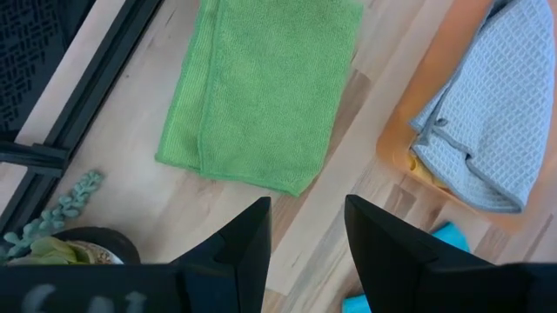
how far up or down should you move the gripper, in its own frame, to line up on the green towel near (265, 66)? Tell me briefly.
That's 4.7 centimetres up, gripper frame.
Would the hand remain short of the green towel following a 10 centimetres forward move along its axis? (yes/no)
Yes.
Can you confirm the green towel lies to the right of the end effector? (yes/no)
No.
